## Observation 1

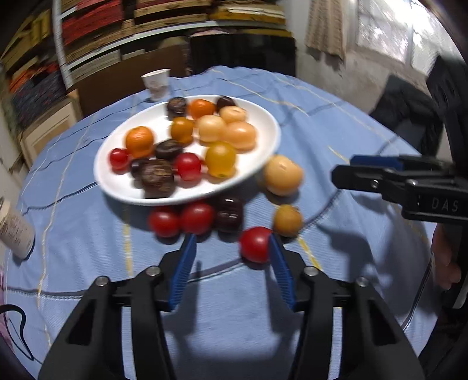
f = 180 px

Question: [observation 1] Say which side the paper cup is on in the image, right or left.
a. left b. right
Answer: a

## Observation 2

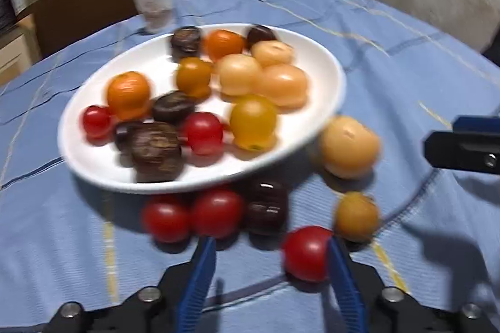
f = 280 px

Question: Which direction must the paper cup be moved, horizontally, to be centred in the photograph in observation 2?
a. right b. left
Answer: a

